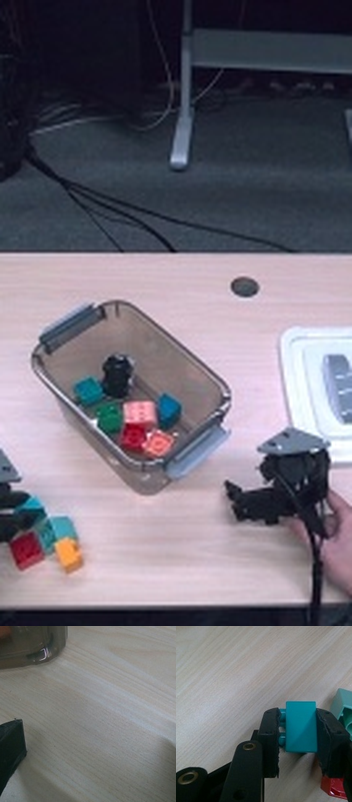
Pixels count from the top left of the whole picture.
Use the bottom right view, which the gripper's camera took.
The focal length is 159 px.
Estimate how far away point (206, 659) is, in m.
0.143
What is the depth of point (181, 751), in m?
0.122
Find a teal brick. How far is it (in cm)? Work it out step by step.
Pixel: (300, 726)
Endpoints: (298, 701), (298, 752)
Apparent span = 752 - 701 = 51 px
True span ≈ 3.1 cm
Distance from the camera = focal length · true span / apparent span = 159 · 3.1 / 51 = 9.7 cm
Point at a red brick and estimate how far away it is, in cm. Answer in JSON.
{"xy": [332, 788], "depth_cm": 8.4}
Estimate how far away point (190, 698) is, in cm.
13.3
